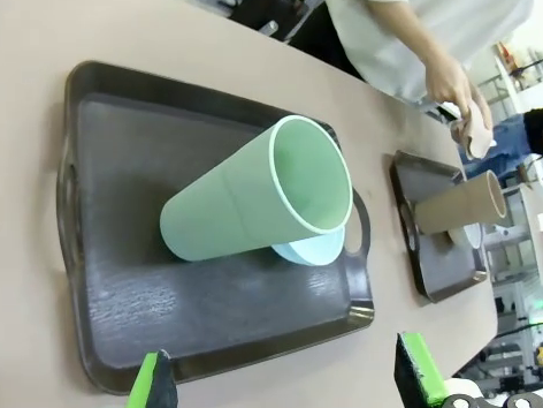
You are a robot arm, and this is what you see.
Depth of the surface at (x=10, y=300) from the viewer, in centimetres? 26.0 centimetres
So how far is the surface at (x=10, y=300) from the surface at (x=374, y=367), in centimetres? 47.2 centimetres
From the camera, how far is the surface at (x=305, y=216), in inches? 13.0 inches
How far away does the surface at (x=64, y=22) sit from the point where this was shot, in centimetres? 35.0 centimetres
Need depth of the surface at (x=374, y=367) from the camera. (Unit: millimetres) 551 millimetres
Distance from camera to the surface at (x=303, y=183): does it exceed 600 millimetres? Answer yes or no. No
